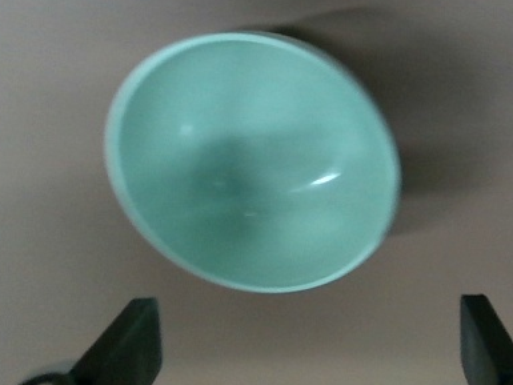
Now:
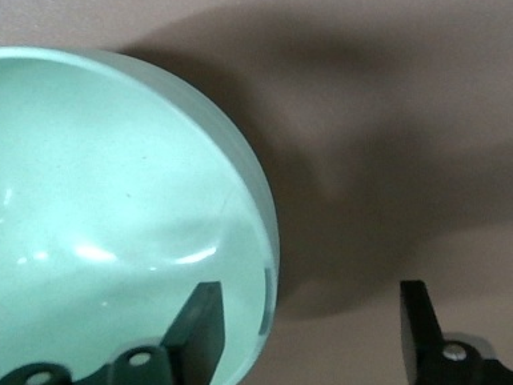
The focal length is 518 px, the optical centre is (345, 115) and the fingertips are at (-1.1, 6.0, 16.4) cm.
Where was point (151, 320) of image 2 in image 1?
[291, 227]
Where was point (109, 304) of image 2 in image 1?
[255, 215]
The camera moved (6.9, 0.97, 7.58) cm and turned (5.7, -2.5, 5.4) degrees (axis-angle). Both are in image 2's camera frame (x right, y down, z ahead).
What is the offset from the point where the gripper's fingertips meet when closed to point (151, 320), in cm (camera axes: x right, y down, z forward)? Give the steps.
Same point in image 1: (291, 227)
Lens distortion: small
Corrected for the turn = (291, 227) rotated by (-5.7, 2.5, -5.4) degrees = (326, 285)
Shift in x = 326 - 151 = 175 px
Pixels from centre = 326 - 345 = -19 px
Depth = (focal length × move right - pixels from centre × move ahead) / shift = (518 × 6.9 - (-19) × 7.58) / 175 = (3574.2 - (-144.02)) / 175 = 3718.22 / 175 = 21.2 cm
Right of the camera = (x - centre x) × depth / focal length = (151 - 345) × 21.2 / 518 = -7.9 cm
Down from the camera = (y - centre y) × depth / focal length = (320 - 115) × 21.2 / 518 = 8.4 cm
From the fingertips = (right, down, depth) - fingertips = (-7.9, 8.4, 21.2) - (-1.1, 6.0, 16.4) = (-6.8, 2.4, 4.8) cm
Would the fingertips close on that exact spot? no
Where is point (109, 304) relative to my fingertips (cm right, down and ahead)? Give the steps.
Same point in image 1: (255, 215)
Lens distortion: small
Corrected for the turn = (255, 215) rotated by (-5.7, 2.5, -5.4) degrees = (289, 276)
Shift in x = 289 - 109 = 180 px
Pixels from centre = 289 - 345 = -56 px
Depth = (focal length × move right - pixels from centre × move ahead) / shift = (518 × 6.9 - (-56) × 7.58) / 180 = (3574.2 - (-424.48)) / 180 = 3998.68 / 180 = 22.2 cm
Right of the camera = (x - centre x) × depth / focal length = (109 - 345) × 22.2 / 518 = -10.1 cm
Down from the camera = (y - centre y) × depth / focal length = (304 - 115) × 22.2 / 518 = 8.1 cm
From the fingertips = (right, down, depth) - fingertips = (-10.1, 8.1, 22.2) - (-1.1, 6.0, 16.4) = (-9.0, 2.1, 5.8) cm
Would the fingertips close on that exact spot? no
